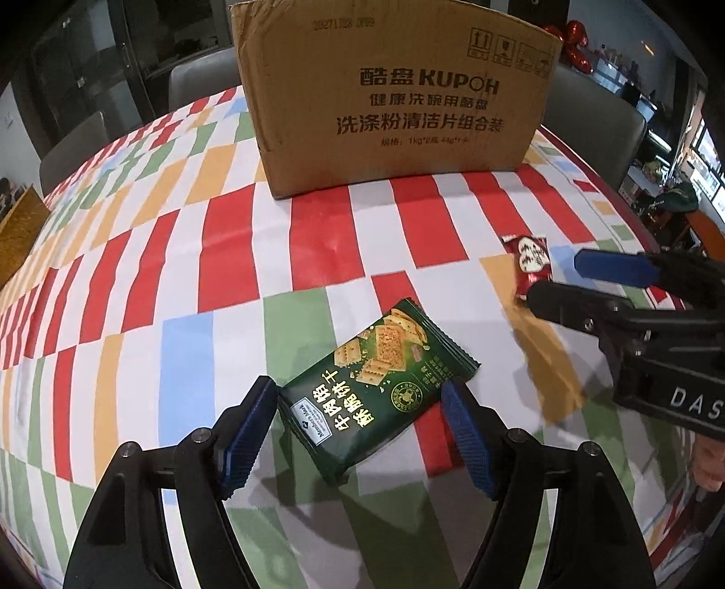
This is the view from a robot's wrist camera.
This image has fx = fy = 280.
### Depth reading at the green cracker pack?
4.6 inches

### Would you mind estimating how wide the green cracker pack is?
1.8 inches

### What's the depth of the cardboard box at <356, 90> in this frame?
5.1 inches

